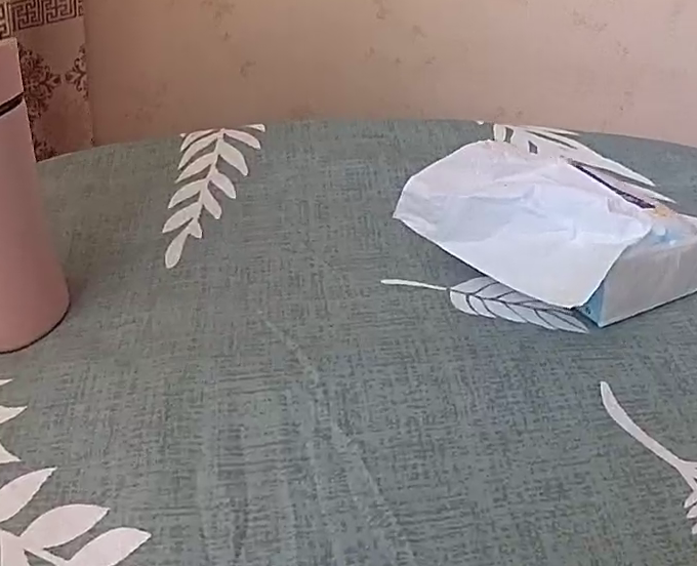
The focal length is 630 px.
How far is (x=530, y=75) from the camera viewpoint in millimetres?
1033

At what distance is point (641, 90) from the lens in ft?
3.42

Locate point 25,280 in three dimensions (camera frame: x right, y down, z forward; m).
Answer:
(-0.178, -0.012, 0.317)

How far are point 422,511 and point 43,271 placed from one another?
0.25 metres

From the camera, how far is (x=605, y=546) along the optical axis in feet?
0.65

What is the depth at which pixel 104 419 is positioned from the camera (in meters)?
0.27

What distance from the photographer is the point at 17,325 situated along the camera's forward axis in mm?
320

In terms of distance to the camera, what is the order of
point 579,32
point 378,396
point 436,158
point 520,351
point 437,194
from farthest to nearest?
point 579,32 → point 436,158 → point 437,194 → point 520,351 → point 378,396

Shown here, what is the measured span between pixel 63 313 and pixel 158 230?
8.9 cm

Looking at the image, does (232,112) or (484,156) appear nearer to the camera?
(484,156)

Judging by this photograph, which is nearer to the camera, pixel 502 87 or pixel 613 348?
pixel 613 348

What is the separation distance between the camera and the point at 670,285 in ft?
1.05

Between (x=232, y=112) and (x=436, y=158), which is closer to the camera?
(x=436, y=158)

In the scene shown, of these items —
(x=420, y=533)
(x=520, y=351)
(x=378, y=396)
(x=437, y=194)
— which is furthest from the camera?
(x=437, y=194)

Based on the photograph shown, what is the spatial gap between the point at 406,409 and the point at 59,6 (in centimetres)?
92.6

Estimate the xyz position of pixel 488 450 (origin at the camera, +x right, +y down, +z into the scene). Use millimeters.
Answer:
(56, 67, 242)

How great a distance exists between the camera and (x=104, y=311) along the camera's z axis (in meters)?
0.34

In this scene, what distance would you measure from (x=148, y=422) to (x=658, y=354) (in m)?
0.24

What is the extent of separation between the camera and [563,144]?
481 mm

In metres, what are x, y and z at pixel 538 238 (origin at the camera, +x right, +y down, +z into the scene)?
(0.093, -0.024, 0.305)

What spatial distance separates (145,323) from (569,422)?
219 millimetres

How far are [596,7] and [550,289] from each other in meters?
0.90

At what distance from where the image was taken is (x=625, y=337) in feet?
0.98
